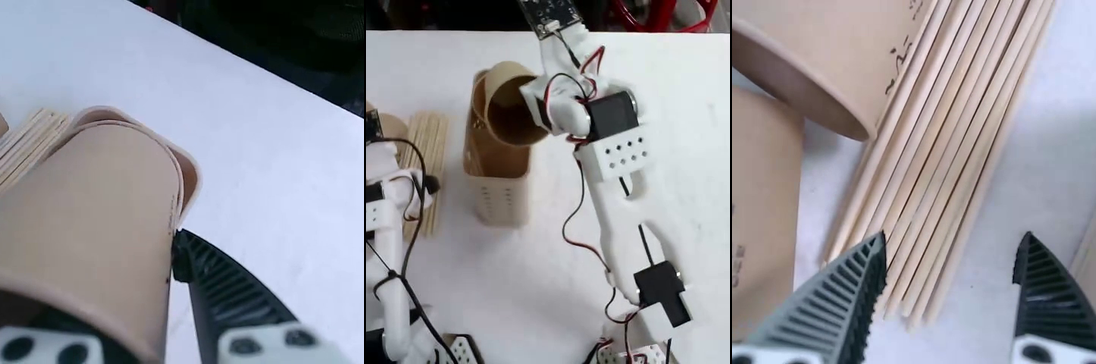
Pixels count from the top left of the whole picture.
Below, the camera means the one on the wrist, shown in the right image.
- please estimate depth for the wooden chopsticks at (955, 152)
[inches] Leave out the unit.
= 6.2
- Compute the depth of point (1014, 92) in camera coordinates. [inches] Leave out the unit.
= 6.3
- Next: point (751, 62) or point (840, 282), which is closer to the camera?
= point (840, 282)
- I want to know how far the wooden chopsticks at (955, 152) is from point (897, 264). [inches] Leave out the unit.
= 2.3
- What's the distance between point (1079, 138) and point (871, 165)? [inches] Leave out the unit.
= 3.9
- Guess how far point (1079, 138) is from the lens. [inches] Leave out the unit.
= 6.5
- depth of point (897, 264)
[inches] Leave out the unit.
= 6.2
- How far from point (751, 62) is point (840, 282)? [inches] Leave out the unit.
= 3.4
